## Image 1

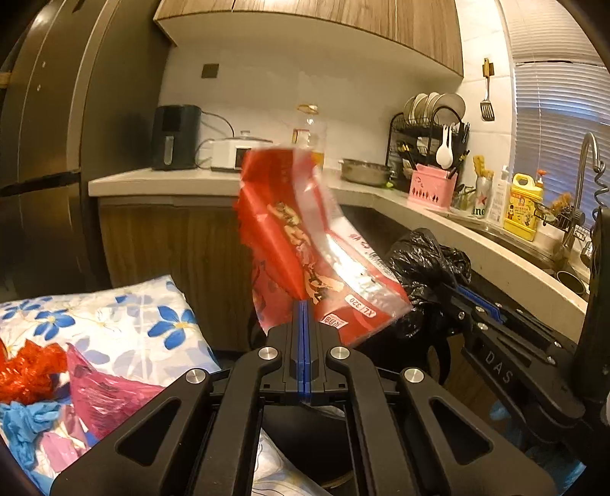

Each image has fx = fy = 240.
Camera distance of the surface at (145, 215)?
639 millimeters
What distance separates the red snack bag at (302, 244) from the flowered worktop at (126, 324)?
322 millimeters
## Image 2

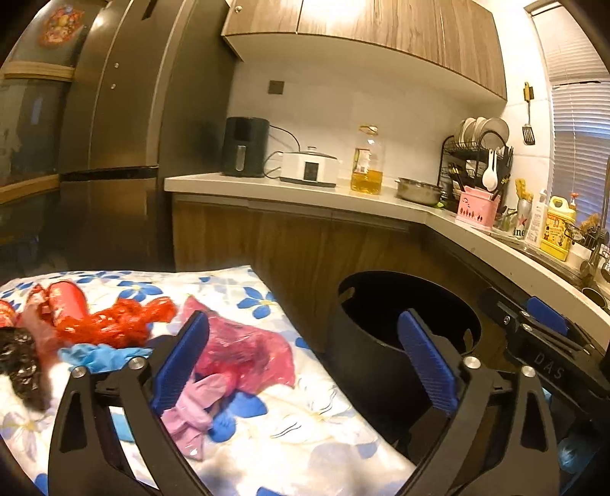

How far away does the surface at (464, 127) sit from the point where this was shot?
892 millimeters
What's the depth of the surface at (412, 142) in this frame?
1194 millimeters
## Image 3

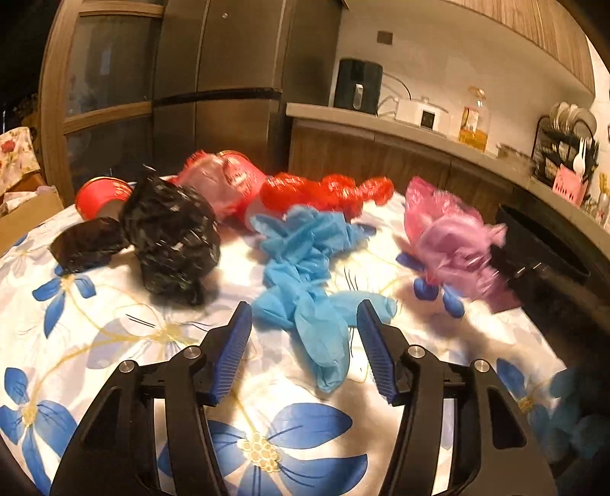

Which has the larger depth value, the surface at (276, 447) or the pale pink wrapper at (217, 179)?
The pale pink wrapper at (217, 179)
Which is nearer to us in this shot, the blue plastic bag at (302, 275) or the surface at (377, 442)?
The surface at (377, 442)
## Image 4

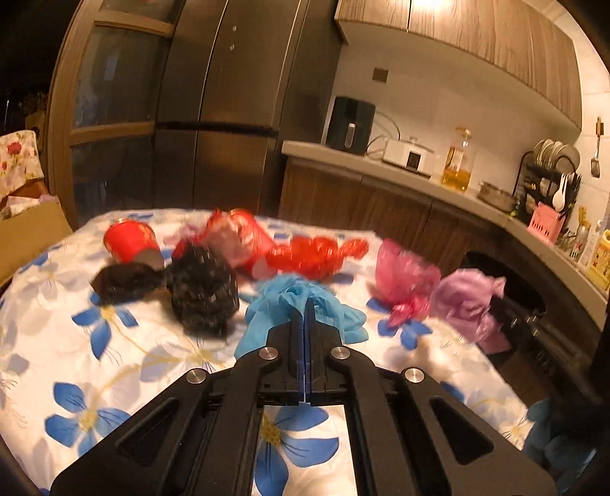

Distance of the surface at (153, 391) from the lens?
138 millimeters
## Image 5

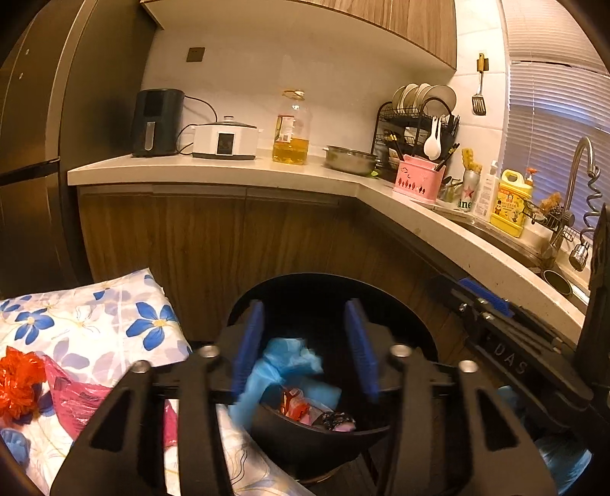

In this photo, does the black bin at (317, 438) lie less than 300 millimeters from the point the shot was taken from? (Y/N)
Y
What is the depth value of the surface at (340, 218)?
780 millimeters
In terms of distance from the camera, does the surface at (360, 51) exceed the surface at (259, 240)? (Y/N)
Y
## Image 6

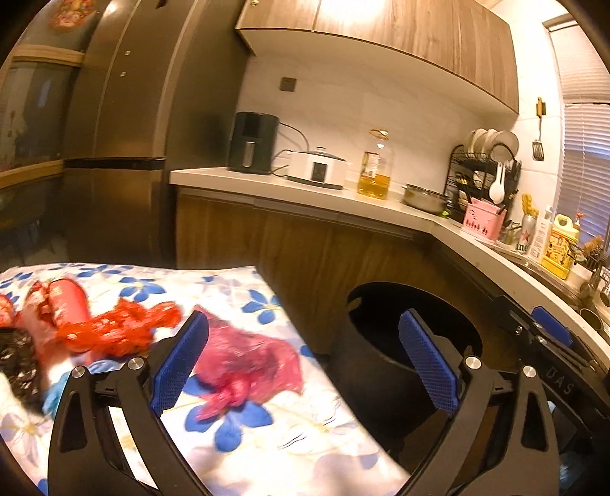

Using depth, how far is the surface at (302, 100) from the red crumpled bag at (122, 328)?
1339 millimeters
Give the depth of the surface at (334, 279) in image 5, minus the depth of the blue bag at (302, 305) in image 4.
203 millimeters
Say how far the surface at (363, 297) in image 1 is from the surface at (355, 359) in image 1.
65 millimeters
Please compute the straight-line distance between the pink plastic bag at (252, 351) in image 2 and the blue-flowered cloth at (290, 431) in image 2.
92 millimeters
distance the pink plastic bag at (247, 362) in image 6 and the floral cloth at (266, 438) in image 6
83 millimeters
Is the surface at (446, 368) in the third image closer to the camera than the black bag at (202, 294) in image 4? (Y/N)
Y
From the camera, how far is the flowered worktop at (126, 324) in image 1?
274 millimeters
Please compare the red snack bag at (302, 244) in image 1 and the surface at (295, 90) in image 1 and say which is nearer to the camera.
The red snack bag at (302, 244) in image 1
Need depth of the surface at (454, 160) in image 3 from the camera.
672 millimeters
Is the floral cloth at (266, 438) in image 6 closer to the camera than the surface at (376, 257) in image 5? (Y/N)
Y
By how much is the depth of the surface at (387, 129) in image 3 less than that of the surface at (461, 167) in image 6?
417 millimeters
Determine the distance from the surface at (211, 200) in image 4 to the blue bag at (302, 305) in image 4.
976 millimeters
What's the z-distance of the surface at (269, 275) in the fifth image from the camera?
808 millimeters
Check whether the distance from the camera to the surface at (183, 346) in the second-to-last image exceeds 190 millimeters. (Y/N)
Y
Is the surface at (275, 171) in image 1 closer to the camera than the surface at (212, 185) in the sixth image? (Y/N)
Y
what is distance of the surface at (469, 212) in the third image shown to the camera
206 millimeters
